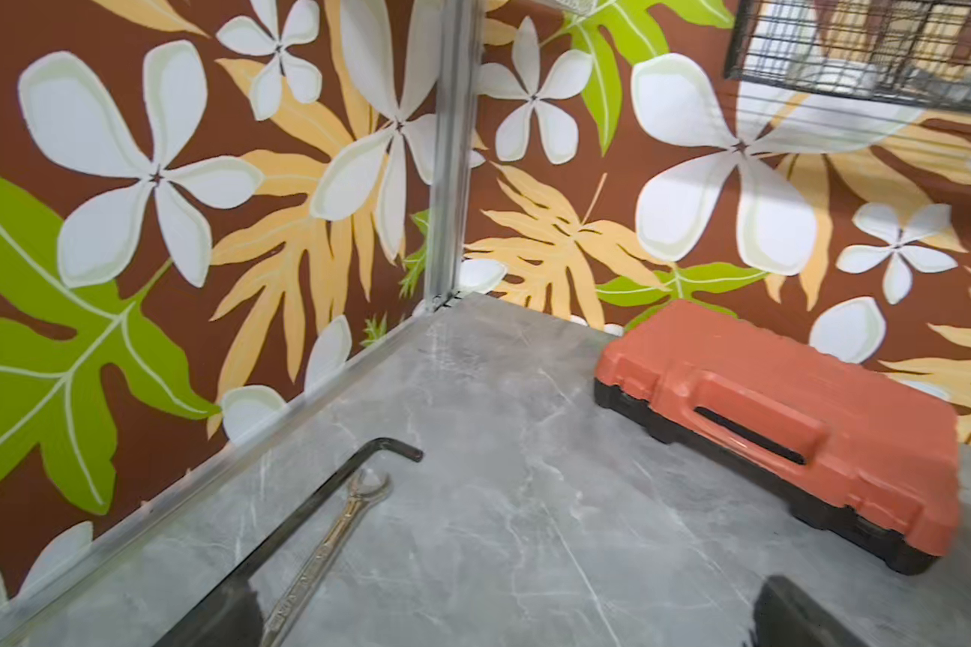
> How much space is there between your fingertips and the small wrench located at (291, 604) (cm)?
The straight-line distance between the gripper tips and the small wrench located at (291, 604) is 23.3 cm.
> Looking at this frame, should the TCP go left to align with the orange toolcase located at (720, 386)? Write 1 for yes and 0 for no.
0
> Robot, how far forward along the gripper's axis is the orange toolcase located at (720, 386) from your fingertips (cm)?
Moving straight along its axis, the tool tip reaches the level of the orange toolcase located at (720, 386) after 29.5 cm.
